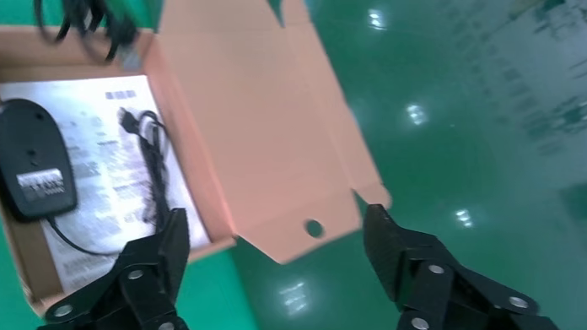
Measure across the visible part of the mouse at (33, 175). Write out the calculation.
True size ≈ 10.1 cm
Edges: (10, 100), (46, 217)
Size in pixels = √((46 − 10)² + (217 − 100)²) = 122 px
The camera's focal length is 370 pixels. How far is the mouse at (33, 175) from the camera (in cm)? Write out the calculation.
Depth = focal length × true size ÷ size in pixels = 370 × 10.1 ÷ 122 = 30.6 cm
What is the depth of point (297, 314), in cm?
42.1
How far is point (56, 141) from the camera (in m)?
0.313
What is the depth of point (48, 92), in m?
0.341
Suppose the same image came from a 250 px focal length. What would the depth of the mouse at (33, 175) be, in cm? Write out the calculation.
Depth = focal length × true size ÷ size in pixels = 250 × 10.1 ÷ 122 = 20.7 cm
